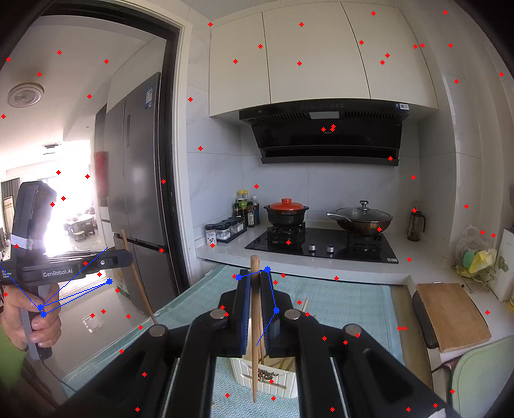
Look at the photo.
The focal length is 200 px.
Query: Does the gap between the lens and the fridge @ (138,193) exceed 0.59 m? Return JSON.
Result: {"result": true}
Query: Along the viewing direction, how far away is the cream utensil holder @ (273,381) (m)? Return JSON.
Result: {"result_m": 0.281}
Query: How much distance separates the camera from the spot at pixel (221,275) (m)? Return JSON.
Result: {"result_m": 0.844}
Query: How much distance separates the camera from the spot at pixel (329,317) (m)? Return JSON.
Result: {"result_m": 0.538}
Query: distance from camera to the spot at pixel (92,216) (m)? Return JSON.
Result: {"result_m": 3.867}
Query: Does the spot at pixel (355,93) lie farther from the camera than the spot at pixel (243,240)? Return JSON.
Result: {"result": false}
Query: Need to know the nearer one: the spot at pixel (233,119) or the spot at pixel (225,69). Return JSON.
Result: {"result": "spot at pixel (225,69)"}
